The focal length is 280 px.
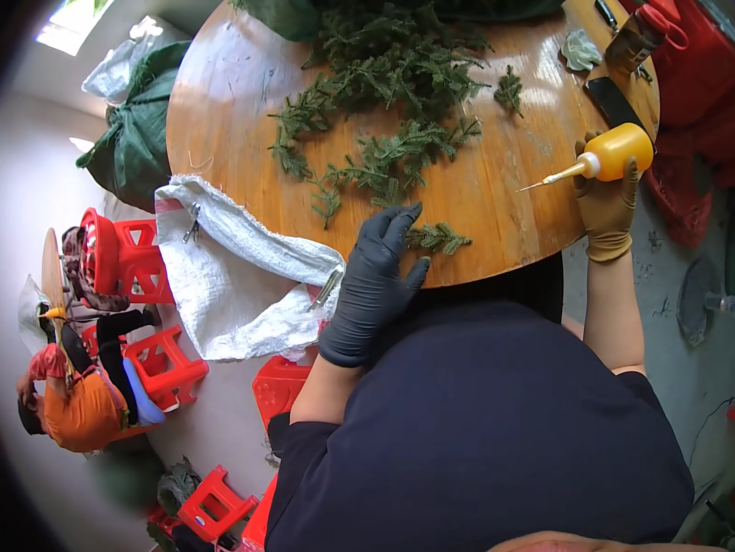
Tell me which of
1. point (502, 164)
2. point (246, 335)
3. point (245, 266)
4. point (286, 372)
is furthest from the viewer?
point (286, 372)

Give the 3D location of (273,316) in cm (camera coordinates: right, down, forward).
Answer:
(-14.6, 6.2, 42.0)

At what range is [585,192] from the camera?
0.912 ft

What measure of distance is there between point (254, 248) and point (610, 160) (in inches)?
19.80

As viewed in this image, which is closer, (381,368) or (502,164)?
(381,368)

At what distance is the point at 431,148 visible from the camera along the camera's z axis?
35.1 cm

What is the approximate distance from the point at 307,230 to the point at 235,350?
22.8 cm

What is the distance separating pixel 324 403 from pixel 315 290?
169 millimetres

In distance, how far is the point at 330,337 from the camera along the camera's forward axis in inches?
12.36

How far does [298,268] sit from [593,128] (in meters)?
0.509

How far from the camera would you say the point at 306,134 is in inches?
15.49

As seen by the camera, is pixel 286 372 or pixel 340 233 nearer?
pixel 340 233

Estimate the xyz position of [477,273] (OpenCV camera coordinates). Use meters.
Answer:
(0.142, -0.004, 0.350)

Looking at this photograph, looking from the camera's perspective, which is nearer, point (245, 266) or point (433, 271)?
point (433, 271)

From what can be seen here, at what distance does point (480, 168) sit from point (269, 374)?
741mm

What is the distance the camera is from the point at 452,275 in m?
0.356

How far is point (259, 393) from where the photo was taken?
0.746 meters

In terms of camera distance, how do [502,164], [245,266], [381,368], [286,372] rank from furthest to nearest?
[286,372] > [245,266] > [502,164] > [381,368]

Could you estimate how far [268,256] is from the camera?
414mm

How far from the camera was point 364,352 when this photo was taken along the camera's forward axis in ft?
1.012

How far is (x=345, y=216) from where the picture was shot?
15.22 inches

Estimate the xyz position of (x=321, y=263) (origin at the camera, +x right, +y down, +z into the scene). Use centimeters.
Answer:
(-6.5, -1.7, 39.4)

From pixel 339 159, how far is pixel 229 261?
0.329m
